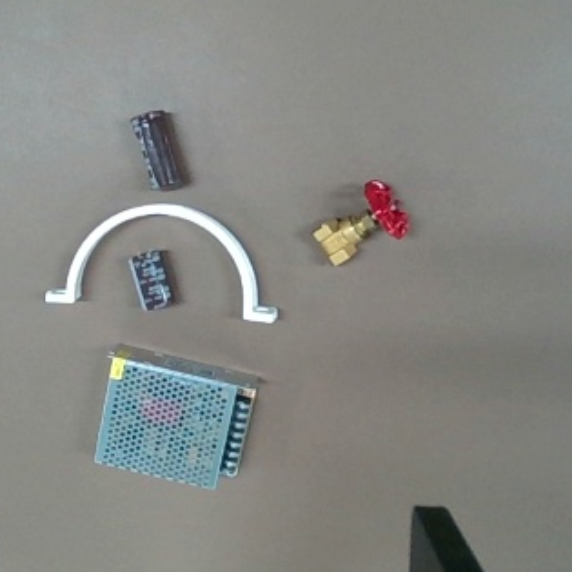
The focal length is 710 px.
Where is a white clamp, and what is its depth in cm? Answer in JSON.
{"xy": [57, 296], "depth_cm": 60.6}
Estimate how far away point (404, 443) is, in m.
0.632
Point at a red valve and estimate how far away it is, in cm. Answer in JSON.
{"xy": [393, 220], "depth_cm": 55.8}
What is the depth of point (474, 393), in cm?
61.9
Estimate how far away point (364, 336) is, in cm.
61.8
